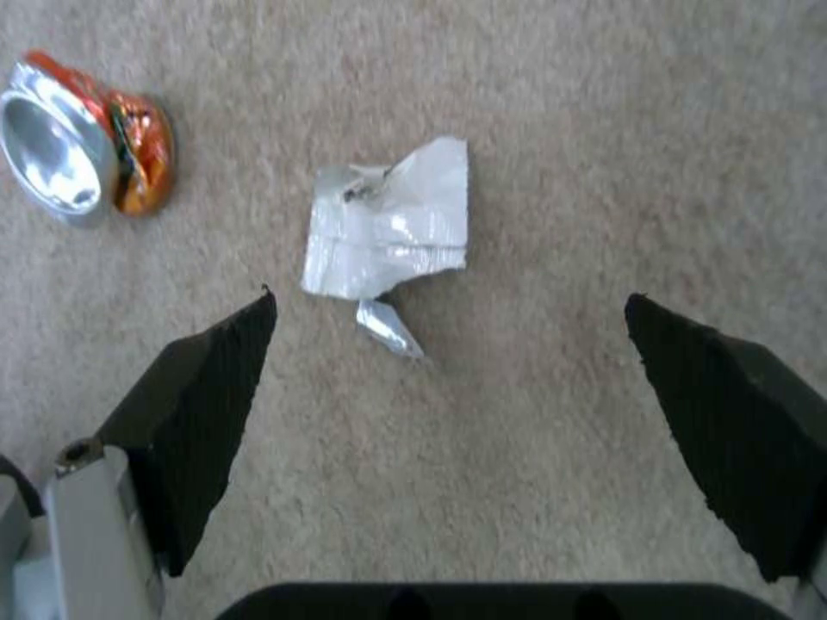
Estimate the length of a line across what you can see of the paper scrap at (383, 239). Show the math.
Real size ≈ 6.7 cm
Edges: (309, 230), (466, 251)
Size in pixels = √((466 − 309)² + (251 − 230)²) = 158 px
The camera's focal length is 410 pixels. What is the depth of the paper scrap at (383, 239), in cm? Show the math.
Depth = focal length × real size / size in pixels = 410 × 6.7 / 158 = 17.4 cm
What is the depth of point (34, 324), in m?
0.265
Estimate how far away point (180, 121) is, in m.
0.216
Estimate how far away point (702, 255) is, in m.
0.128
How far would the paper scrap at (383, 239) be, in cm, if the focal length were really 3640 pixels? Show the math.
Depth = focal length × real size / size in pixels = 3640 × 6.7 / 158 = 154.4 cm
